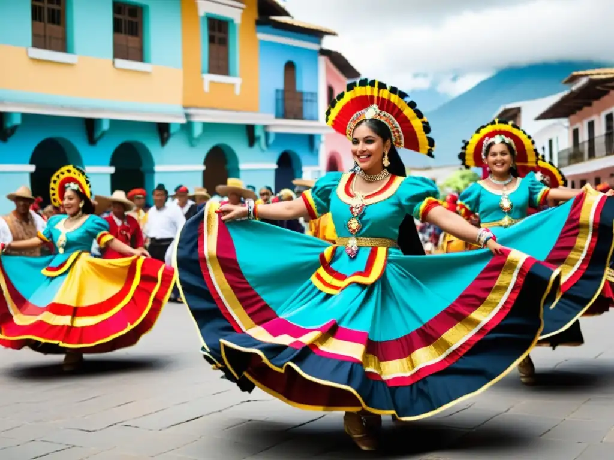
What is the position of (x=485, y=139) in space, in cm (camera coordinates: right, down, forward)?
(152, -77, 806)

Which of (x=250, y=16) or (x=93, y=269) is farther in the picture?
(x=250, y=16)

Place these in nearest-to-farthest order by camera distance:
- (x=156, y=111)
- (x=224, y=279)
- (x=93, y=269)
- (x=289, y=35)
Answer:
(x=224, y=279)
(x=93, y=269)
(x=156, y=111)
(x=289, y=35)

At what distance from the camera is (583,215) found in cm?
677

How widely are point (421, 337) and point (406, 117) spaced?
4.30ft

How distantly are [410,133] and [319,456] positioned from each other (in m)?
1.95

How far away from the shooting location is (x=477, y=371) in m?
4.95

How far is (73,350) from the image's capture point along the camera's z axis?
26.1ft

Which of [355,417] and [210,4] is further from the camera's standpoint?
[210,4]

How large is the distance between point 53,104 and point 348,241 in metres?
14.7

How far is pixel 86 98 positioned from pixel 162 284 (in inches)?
489

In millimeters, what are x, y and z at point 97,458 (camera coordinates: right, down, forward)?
(-1093, 1193, 4957)

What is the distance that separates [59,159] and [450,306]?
16857mm

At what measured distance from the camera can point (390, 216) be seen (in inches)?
212

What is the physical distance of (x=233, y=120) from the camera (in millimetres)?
24141

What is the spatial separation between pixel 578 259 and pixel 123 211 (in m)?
6.96

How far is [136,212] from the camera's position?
52.6ft

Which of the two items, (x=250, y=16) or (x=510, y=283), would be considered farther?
(x=250, y=16)

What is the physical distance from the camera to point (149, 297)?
8.16 m

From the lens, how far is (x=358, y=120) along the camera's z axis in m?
5.57

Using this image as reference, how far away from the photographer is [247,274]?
5555 millimetres

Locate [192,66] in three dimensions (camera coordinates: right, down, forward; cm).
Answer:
(-277, -395, 2289)

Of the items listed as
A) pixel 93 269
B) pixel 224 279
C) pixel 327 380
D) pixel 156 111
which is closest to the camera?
pixel 327 380
